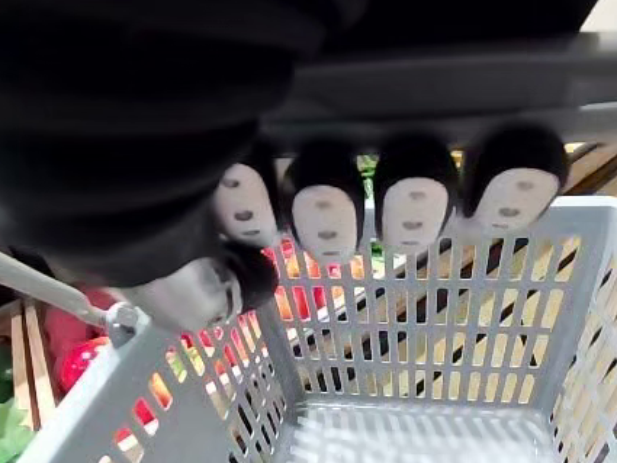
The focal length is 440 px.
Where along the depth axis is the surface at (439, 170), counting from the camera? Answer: I'd say 3.2in.
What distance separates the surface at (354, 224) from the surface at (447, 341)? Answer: I get 10.6in.
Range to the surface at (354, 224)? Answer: The camera is 3.5in from the surface at (354, 224).
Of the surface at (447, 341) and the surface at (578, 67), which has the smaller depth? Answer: The surface at (578, 67) is closest.
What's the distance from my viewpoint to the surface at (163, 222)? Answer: 2.7in or so.
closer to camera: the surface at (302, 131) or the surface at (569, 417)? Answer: The surface at (302, 131) is the nearer one.
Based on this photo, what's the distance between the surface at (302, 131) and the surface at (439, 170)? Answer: I get 1.1in.
